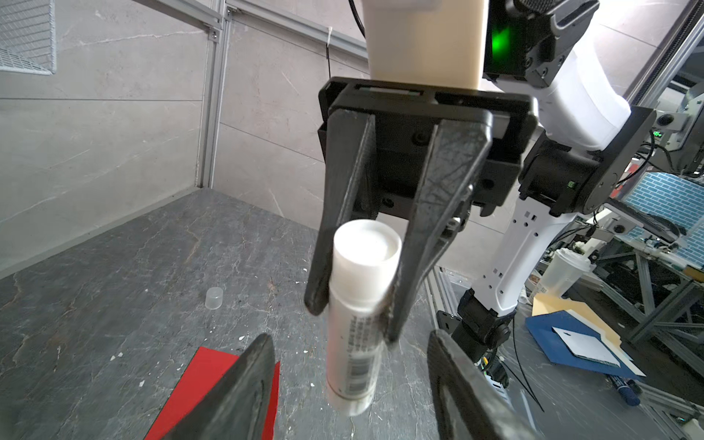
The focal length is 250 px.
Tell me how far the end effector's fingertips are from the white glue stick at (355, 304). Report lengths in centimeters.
2.5

